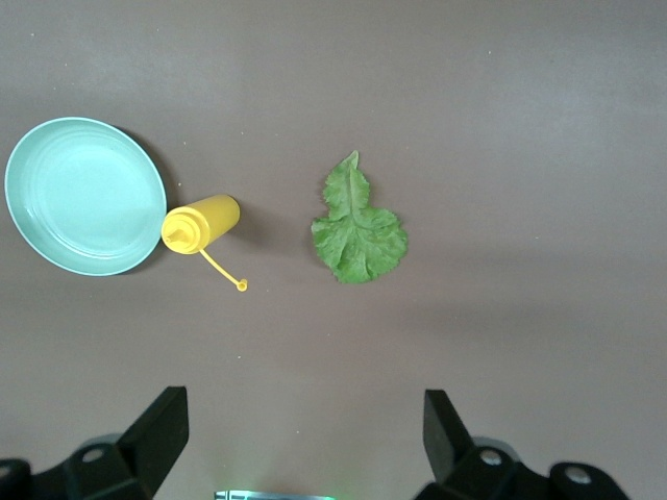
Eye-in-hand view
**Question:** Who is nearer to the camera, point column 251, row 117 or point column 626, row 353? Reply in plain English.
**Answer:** Of point column 251, row 117 and point column 626, row 353, the lower depth value goes to point column 251, row 117.

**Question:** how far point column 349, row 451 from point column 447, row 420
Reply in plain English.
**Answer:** The segment joining point column 349, row 451 and point column 447, row 420 has a length of 22.3 inches.

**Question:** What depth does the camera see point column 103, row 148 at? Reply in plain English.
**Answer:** The scene depth at point column 103, row 148 is 19.8 inches.

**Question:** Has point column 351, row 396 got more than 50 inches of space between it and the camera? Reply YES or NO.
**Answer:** NO

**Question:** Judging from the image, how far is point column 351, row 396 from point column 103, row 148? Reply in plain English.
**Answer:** A string stretched from point column 351, row 396 to point column 103, row 148 would measure 18.8 inches.

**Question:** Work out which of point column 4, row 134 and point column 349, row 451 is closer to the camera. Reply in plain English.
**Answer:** Measured from the camera, the closer of point column 4, row 134 and point column 349, row 451 is point column 4, row 134.

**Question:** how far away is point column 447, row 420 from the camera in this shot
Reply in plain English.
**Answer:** Point column 447, row 420 sits 4.8 inches from the camera.

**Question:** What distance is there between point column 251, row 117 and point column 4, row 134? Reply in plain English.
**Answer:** The distance of point column 251, row 117 from point column 4, row 134 is about 12.4 inches.

